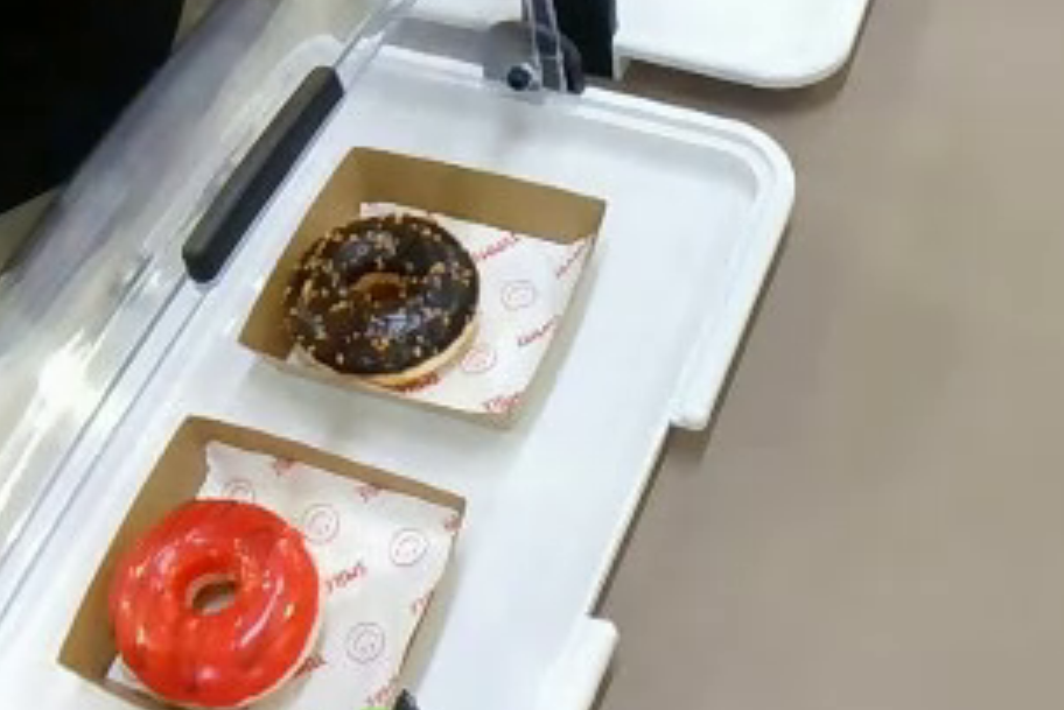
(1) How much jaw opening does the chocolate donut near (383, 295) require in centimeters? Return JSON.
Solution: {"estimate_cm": 9.2}
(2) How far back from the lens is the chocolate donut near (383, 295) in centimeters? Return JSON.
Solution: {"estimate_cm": 59.4}
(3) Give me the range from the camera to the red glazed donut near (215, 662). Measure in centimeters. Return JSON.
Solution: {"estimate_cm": 48.1}
